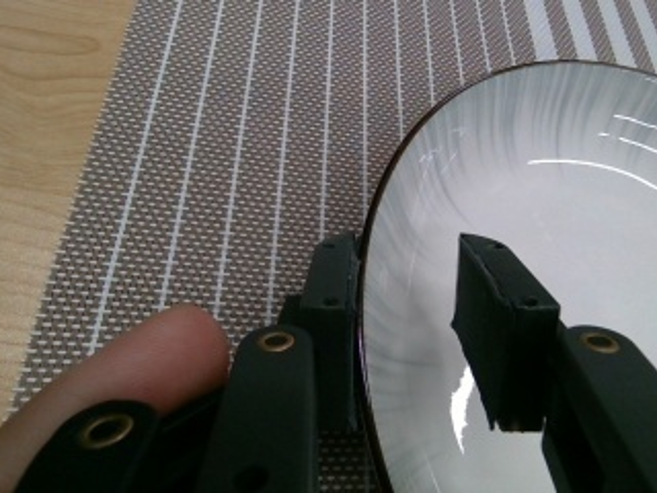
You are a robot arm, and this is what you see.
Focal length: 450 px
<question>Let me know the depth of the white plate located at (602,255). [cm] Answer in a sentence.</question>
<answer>The range from the camera to the white plate located at (602,255) is 14.2cm.</answer>
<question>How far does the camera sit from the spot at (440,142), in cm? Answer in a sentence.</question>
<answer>The z-distance from the camera to the spot at (440,142) is 10.8cm.</answer>
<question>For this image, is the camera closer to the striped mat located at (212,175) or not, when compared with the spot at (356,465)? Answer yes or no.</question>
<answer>no</answer>
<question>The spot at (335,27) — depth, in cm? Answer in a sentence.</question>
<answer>The distance from the camera to the spot at (335,27) is 16.2cm.</answer>
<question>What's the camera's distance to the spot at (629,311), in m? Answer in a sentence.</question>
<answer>Along the camera's viewing axis, the spot at (629,311) is 0.132m out.</answer>
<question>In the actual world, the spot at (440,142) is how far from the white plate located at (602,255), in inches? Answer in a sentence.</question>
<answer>distance from the spot at (440,142) to the white plate located at (602,255) is roughly 3.1in</answer>
